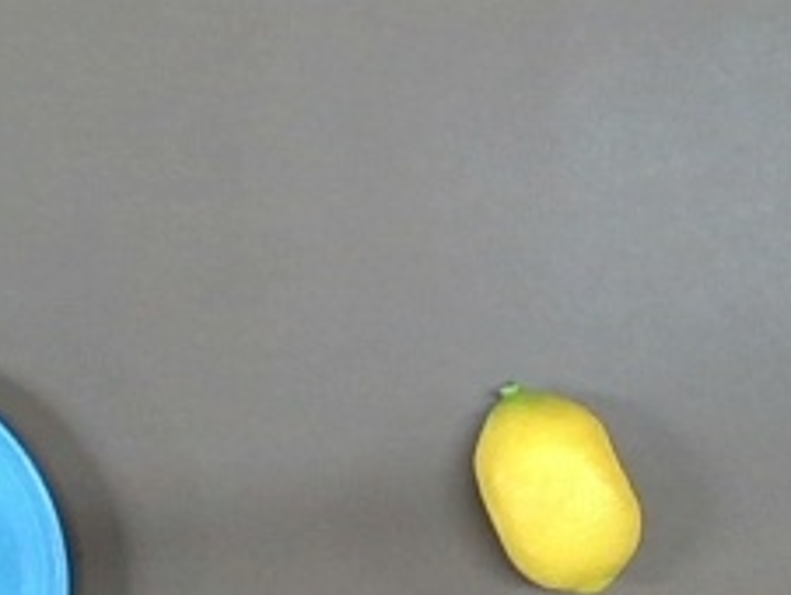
(1) Where should a robot be, left or right of the lemon, to pull it away from the side edge of the picture it's nearest?
Solution: left
(2) Would the centre of the photo get closer to the lemon if the lemon were nudged slightly leftward?
Solution: yes
